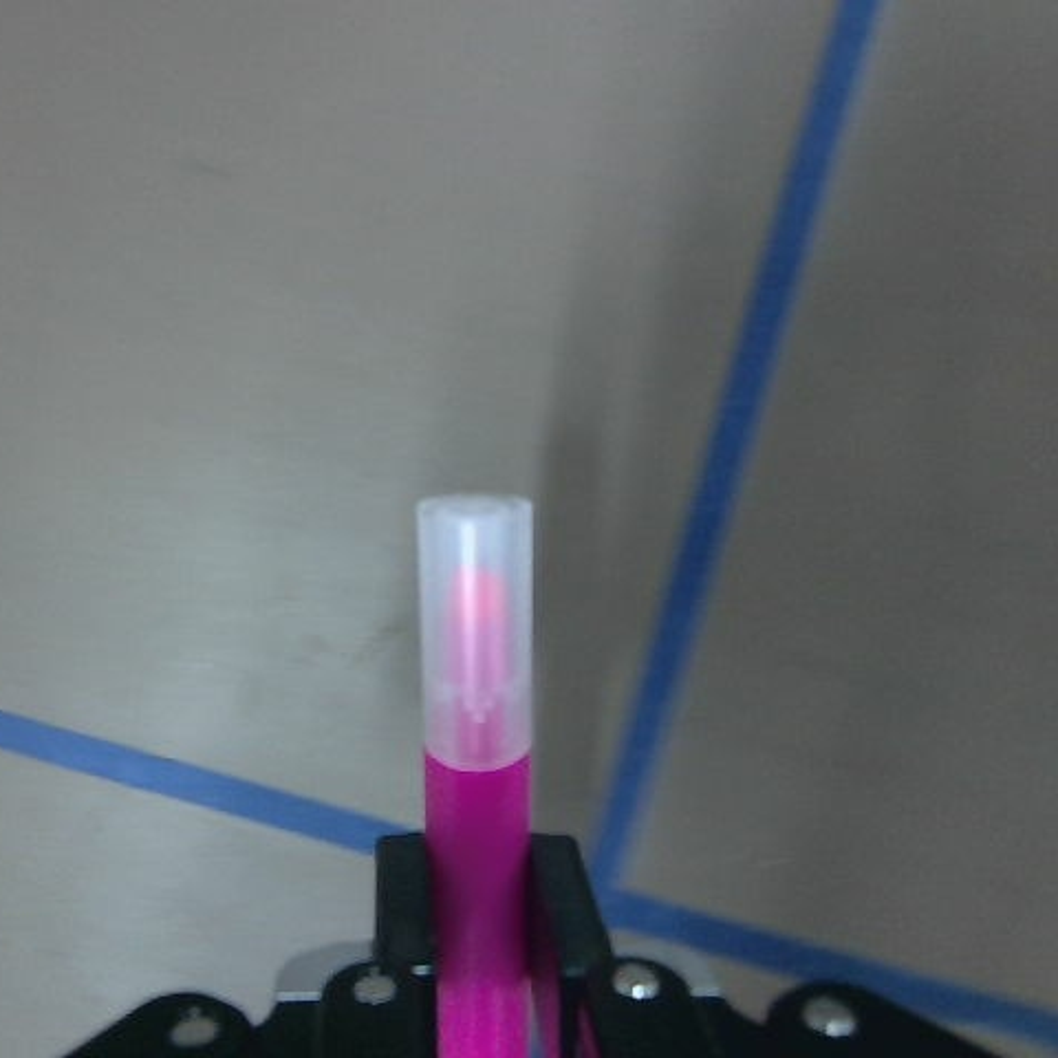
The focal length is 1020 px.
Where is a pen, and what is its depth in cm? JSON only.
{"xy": [474, 538], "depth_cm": 14.9}
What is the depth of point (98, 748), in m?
0.27
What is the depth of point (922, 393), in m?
0.24
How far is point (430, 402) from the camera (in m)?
0.26
